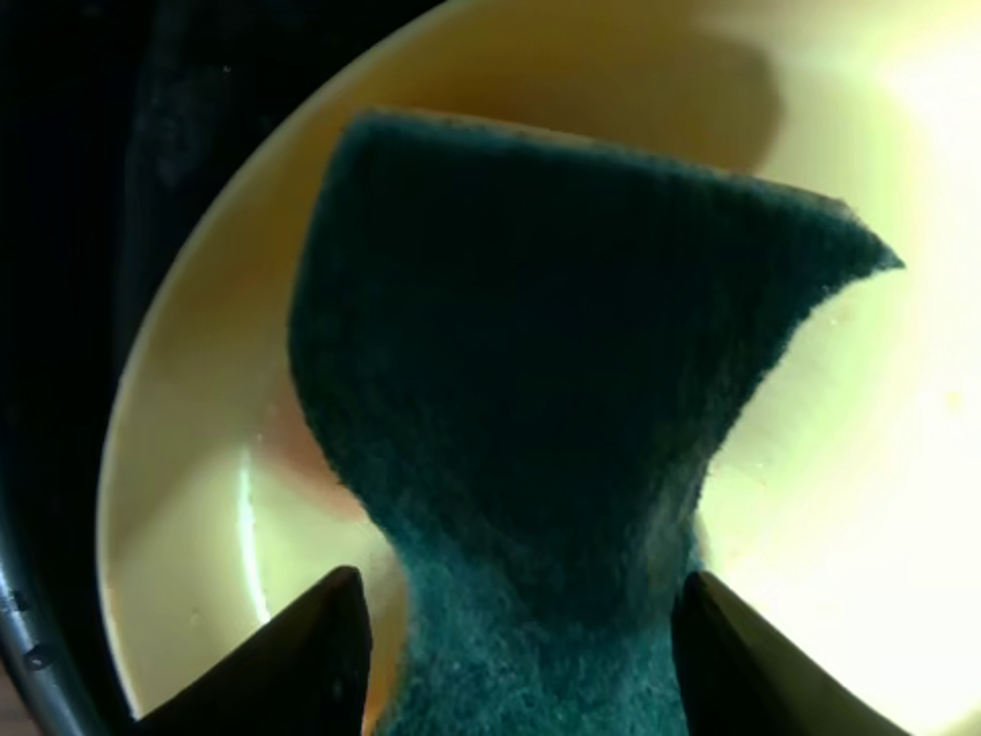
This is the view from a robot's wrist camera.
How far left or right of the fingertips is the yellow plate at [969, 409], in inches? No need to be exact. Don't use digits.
Right by three inches

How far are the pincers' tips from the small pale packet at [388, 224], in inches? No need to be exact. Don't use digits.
Not in this picture

